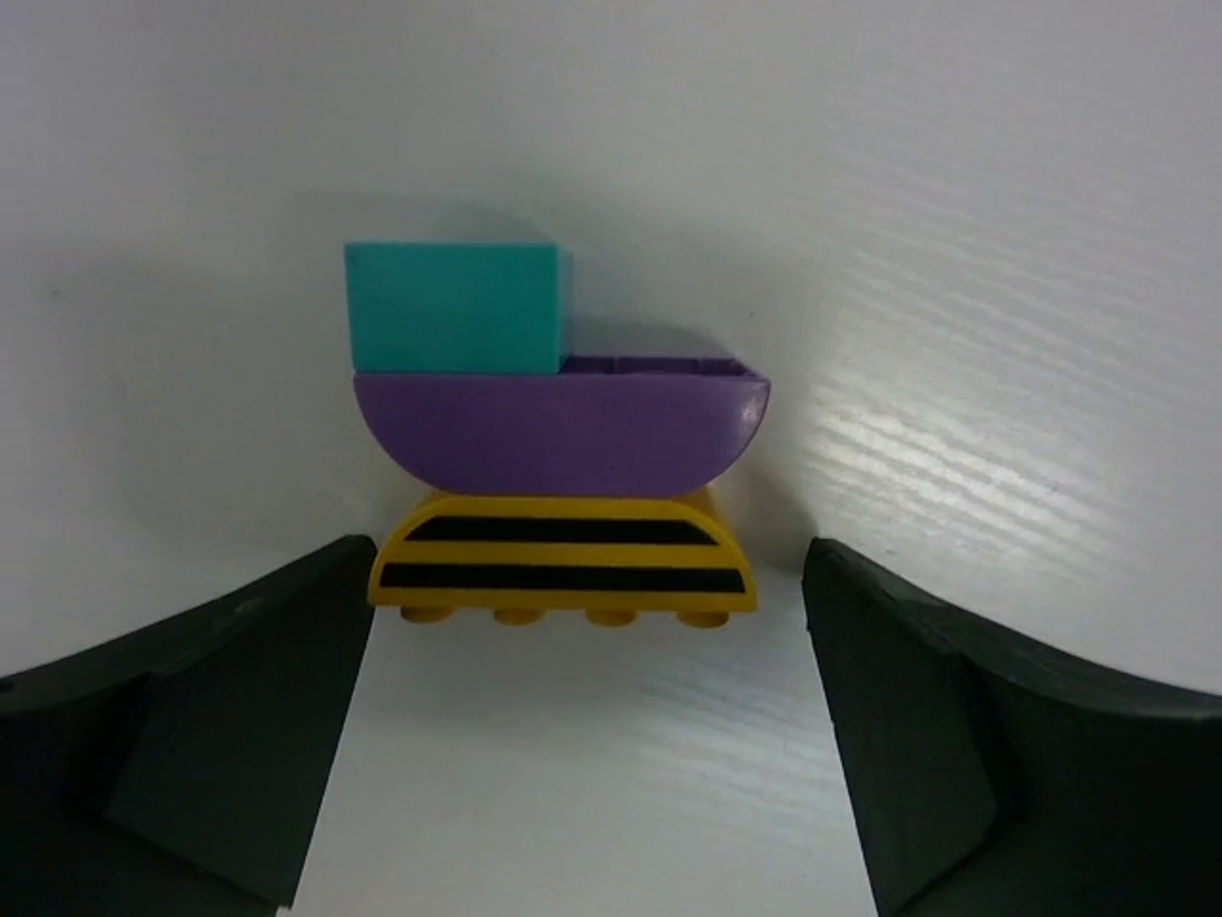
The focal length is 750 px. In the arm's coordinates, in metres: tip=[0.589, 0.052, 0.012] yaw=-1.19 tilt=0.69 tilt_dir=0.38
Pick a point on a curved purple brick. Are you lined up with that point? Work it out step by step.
Curved purple brick: at (613, 425)
Spot straight below the gripper: (586, 550)
Offset right in the picture ≈ 0.006 m
Offset up in the picture ≈ 0.029 m
Picture right, in the arm's axes = (cos(yaw), sin(yaw)) = (cos(-1.19), sin(-1.19)) = (0.372, -0.928)
Picture up, in the arm's axes = (-sin(yaw), cos(yaw)) = (0.928, 0.372)
Move = offset right × picture right + offset up × picture up = 0.006 × (0.372, -0.928) + 0.029 × (0.928, 0.372) = (0.029, 0.005) m
Goal = tip + move = (0.589, 0.052) + (0.029, 0.005) = (0.618, 0.057) m
Length of the move = √(0.029² + 0.005²) = 0.029 m
Lined up (within 0.02 m)? 0.029 ≥ 0.02, so no
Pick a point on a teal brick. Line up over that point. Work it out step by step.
Teal brick: at (434, 306)
Spot straight below the gripper: (586, 550)
Offset right in the picture ≈ -0.020 m
Offset up in the picture ≈ 0.047 m
Picture right, in the arm's axes = (cos(yaw), sin(yaw)) = (cos(-1.19), sin(-1.19)) = (0.372, -0.928)
Picture up, in the arm's axes = (-sin(yaw), cos(yaw)) = (0.928, 0.372)
Move = offset right × picture right + offset up × picture up = -0.020 × (0.372, -0.928) + 0.047 × (0.928, 0.372) = (0.036, 0.036) m
Goal = tip + move = (0.589, 0.052) + (0.036, 0.036) = (0.625, 0.088) m
Length of the move = √(0.036² + 0.036²) = 0.051 m
Lined up before moving (within 0.02 m)? 0.051 ≥ 0.02, so no
